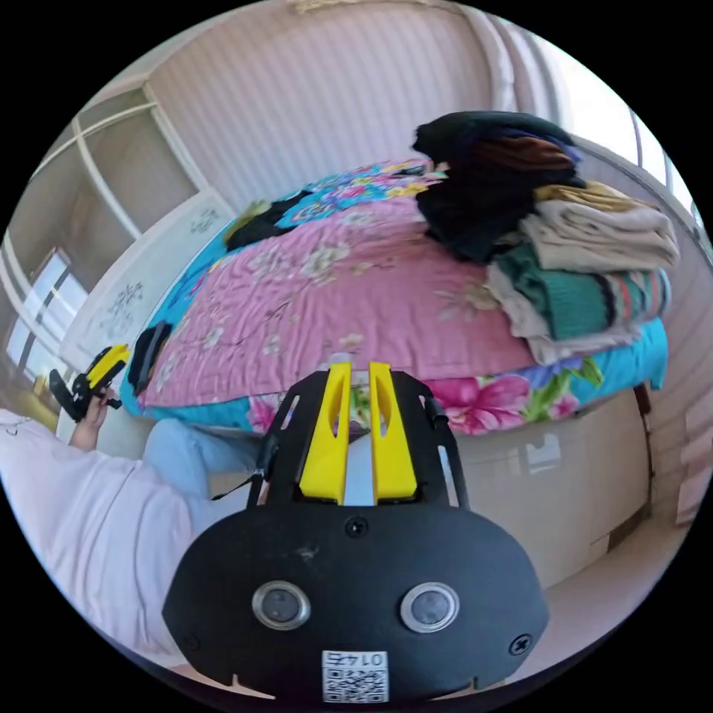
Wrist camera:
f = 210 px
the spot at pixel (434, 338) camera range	0.397 m
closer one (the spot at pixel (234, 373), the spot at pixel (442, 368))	The spot at pixel (442, 368)
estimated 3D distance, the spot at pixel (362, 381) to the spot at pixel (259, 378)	0.271 m
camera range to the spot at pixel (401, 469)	0.064 m
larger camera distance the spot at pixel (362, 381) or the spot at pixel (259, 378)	The spot at pixel (259, 378)
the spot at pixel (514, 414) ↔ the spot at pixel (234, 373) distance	0.690 m
